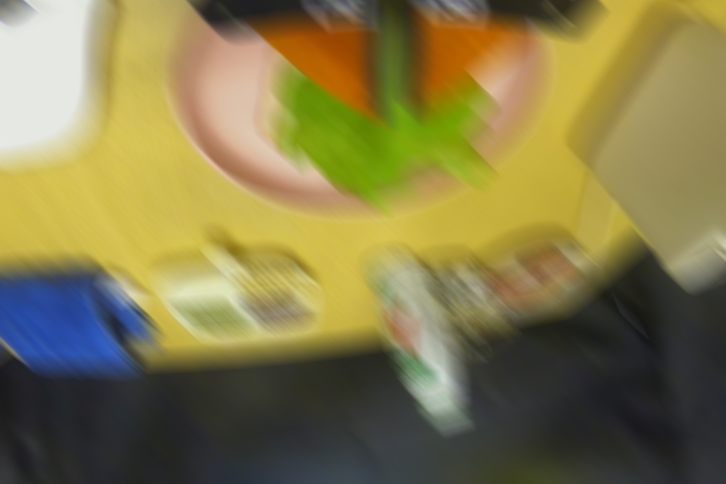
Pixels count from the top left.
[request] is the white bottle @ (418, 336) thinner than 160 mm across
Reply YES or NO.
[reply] YES
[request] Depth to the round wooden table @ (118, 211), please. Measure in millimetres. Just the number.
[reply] 224
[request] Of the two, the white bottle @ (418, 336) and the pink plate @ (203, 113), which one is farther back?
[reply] white bottle
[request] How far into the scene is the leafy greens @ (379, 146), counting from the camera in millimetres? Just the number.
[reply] 159
